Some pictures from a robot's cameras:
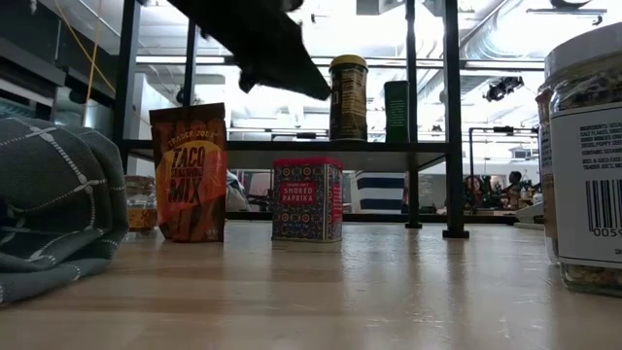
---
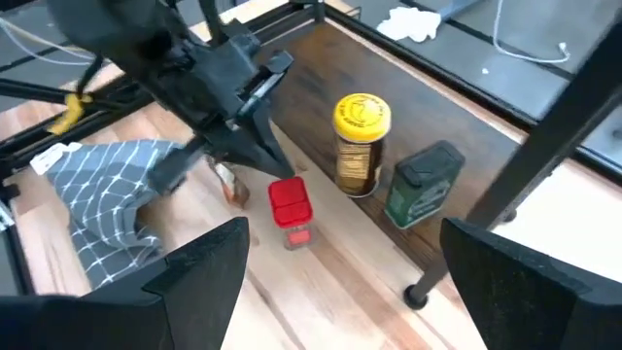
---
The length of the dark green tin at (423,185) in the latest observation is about 97 mm.
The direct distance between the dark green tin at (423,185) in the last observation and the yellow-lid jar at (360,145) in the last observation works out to 64 mm.
